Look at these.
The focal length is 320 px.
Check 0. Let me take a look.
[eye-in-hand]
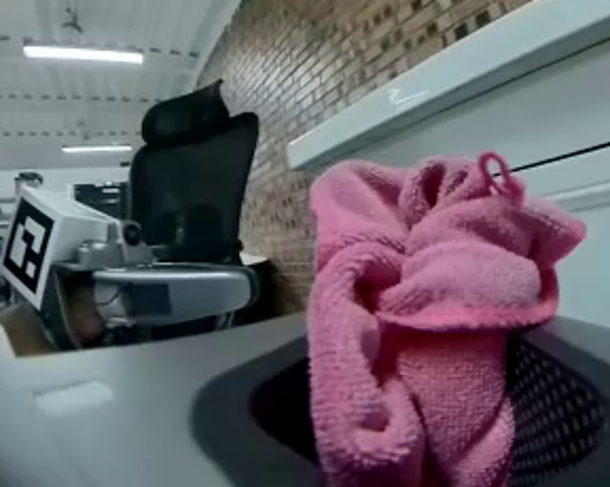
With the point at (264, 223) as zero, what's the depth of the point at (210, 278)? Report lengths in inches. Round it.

-78in

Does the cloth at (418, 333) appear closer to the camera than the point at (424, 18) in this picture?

Yes

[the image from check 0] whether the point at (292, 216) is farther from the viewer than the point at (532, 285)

Yes

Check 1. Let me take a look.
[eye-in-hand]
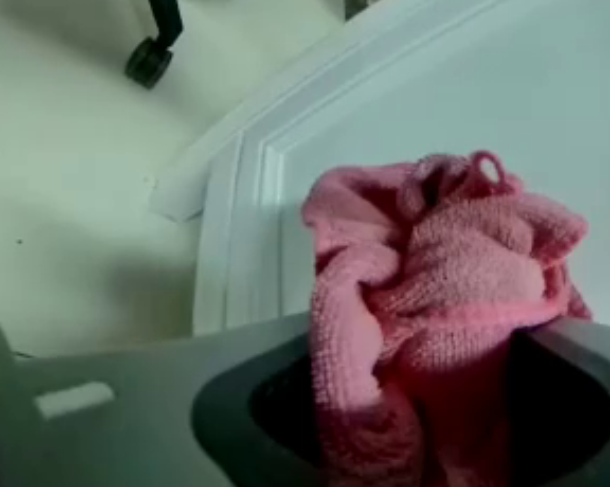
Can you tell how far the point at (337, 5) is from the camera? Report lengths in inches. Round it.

42in

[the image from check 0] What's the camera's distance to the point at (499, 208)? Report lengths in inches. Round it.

3in

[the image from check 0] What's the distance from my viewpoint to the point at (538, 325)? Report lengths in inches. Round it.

3in

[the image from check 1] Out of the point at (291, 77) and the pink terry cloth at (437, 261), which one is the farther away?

The point at (291, 77)

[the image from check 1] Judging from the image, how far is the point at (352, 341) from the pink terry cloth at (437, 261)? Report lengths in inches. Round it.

1in

